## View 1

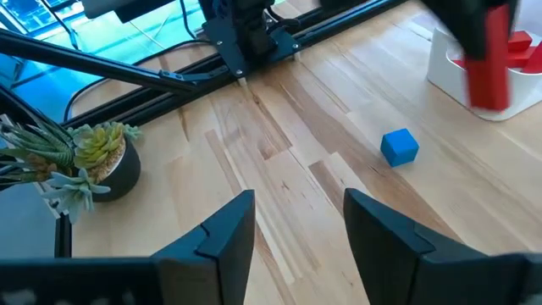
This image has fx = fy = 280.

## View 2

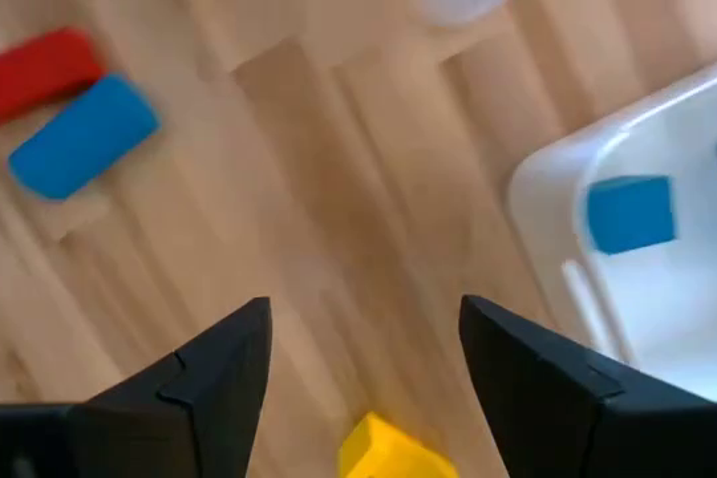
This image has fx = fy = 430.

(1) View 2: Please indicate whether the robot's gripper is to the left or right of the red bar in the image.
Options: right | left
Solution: right
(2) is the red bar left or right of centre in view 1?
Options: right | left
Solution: right
